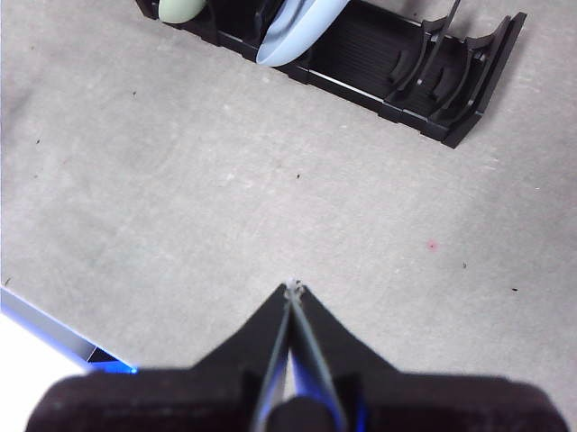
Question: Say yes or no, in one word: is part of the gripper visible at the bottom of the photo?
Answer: Yes

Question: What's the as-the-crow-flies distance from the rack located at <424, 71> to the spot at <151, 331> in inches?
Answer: 14.6 inches.

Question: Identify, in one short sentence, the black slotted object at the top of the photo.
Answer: It is a black rack that looks like a dish rack.

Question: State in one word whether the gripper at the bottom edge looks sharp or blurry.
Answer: Blurry

